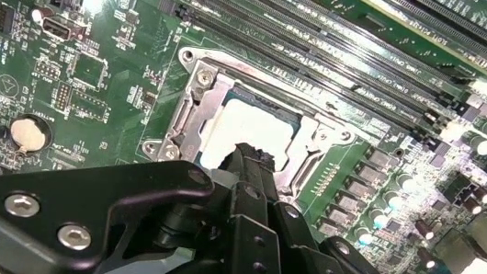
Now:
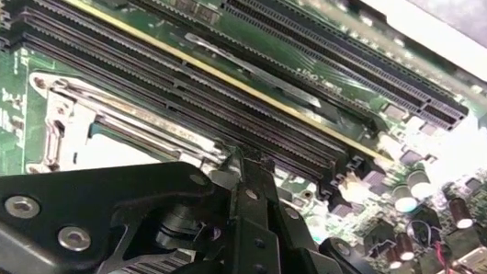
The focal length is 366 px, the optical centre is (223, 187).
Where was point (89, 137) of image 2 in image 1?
[223, 103]
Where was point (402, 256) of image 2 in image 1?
[483, 200]
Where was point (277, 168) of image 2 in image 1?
[377, 128]
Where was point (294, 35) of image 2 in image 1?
[415, 1]
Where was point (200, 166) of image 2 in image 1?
[316, 127]
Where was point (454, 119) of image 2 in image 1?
out of view
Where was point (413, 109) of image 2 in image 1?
out of view
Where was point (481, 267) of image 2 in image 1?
out of view
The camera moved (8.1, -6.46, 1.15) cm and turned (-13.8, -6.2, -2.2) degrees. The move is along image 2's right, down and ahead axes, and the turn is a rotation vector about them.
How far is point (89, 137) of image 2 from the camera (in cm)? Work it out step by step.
In image 1: (223, 103)
Lens distortion: small
With the camera's turn undone = (223, 103) rotated by (13.8, 6.2, 2.2) degrees = (270, 3)
Shift in x = 270 - 89 = 181 px
Pixels from centre = 270 - 223 = 47 px
Depth = (focal length * move right - pixels from centre * move ahead) / shift = (366 * 8.1 - 47 * 1.15) / 181 = (2964.6 - 54.05) / 181 = 2910.55 / 181 = 16.1 cm
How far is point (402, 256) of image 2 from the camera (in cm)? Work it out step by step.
In image 1: (483, 200)
Lens distortion: small
With the camera's turn undone = (483, 200) rotated by (13.8, 6.2, 2.2) degrees = (555, 120)
Shift in x = 555 - 402 = 153 px
Pixels from centre = 555 - 223 = 332 px
Depth = (focal length * move right - pixels from centre * move ahead) / shift = (366 * 8.1 - 332 * 1.15) / 153 = (2964.6 - 381.8) / 153 = 2582.8 / 153 = 16.9 cm
